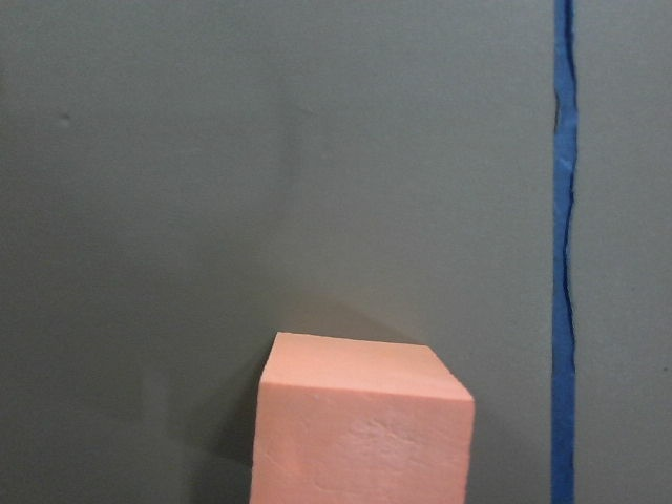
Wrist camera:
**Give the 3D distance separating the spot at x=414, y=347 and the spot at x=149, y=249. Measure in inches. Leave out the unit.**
4.4

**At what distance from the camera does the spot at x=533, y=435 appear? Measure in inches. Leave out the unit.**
8.0

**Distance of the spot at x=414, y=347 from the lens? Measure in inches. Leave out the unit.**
7.6

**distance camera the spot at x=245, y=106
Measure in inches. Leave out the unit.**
7.5

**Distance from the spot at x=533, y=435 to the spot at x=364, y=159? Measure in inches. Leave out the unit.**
5.3

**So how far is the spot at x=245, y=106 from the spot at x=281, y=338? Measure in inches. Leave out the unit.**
3.6

